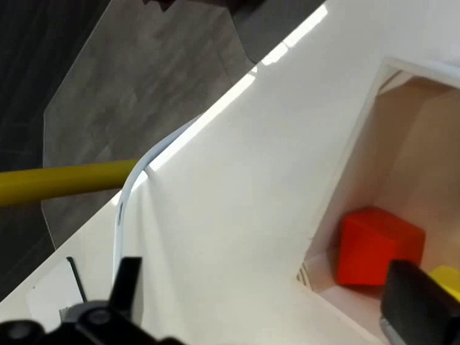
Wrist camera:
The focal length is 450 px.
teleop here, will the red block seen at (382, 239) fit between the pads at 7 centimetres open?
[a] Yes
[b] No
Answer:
a
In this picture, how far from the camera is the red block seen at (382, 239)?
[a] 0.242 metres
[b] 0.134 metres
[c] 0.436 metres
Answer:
a
